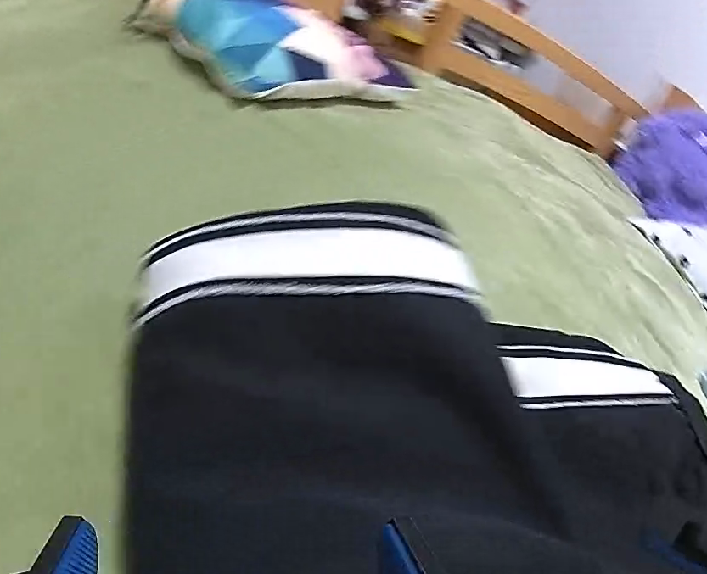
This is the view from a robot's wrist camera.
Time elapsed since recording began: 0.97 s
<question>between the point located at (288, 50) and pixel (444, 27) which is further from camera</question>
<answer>Pixel (444, 27).</answer>
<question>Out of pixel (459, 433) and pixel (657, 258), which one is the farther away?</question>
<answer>Pixel (657, 258).</answer>
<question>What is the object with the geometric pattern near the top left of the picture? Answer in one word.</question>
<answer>Pillow</answer>
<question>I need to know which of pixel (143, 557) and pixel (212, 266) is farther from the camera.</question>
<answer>Pixel (212, 266).</answer>
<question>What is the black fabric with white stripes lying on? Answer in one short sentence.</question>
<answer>It is lying on a green bedspread.</answer>
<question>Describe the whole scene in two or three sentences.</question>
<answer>A black garment or cloth with white stripes is laid out on a green bedspread, with the blue-and-black tips of a gripper at the bottom edge. A multicoloured patterned cushion lies at the top, and a fluffy purple item is at the right. Behind them is a wooden bed frame and a pale wall.</answer>
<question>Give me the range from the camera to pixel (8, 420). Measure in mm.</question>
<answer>About 187 mm.</answer>
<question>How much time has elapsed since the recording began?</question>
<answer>0.97 seconds</answer>
